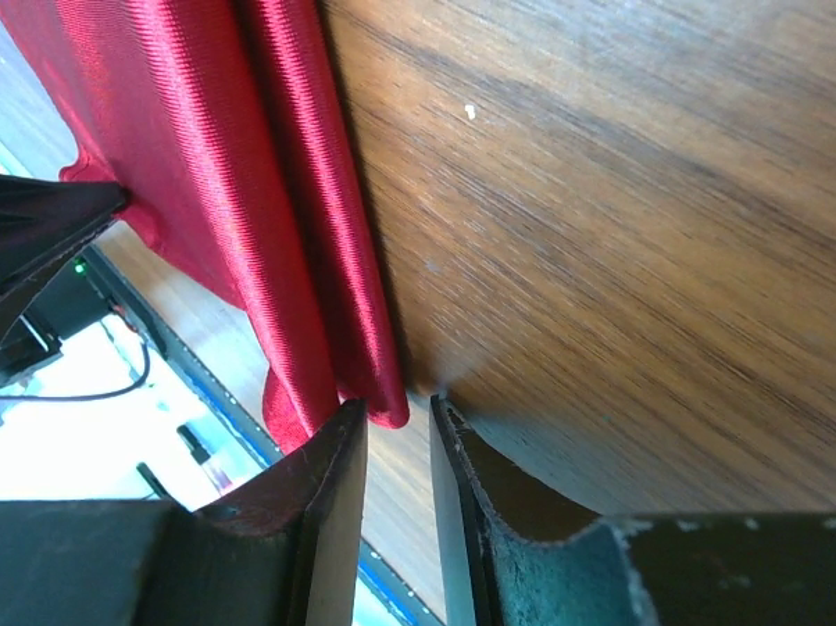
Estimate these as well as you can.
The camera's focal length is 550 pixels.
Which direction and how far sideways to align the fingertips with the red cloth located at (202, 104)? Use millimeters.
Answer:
Around 35 mm left.
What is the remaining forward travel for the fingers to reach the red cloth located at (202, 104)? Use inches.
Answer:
The red cloth located at (202, 104): 0.6 in.
